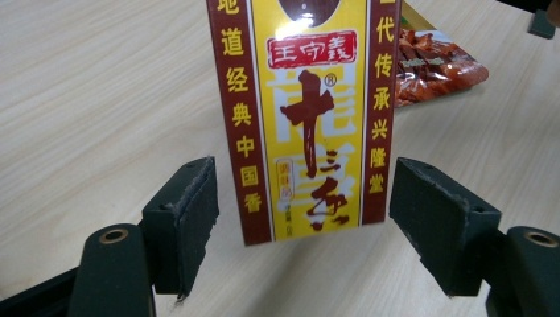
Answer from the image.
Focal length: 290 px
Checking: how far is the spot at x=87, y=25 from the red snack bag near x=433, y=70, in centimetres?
31.8 cm.
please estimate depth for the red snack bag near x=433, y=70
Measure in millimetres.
233 mm.
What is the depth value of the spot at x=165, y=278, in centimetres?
6.3 cm.
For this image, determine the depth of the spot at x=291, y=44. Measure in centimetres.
9.8 cm.
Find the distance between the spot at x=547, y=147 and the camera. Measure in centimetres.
20.3 cm.
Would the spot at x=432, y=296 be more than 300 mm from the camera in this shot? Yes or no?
No.
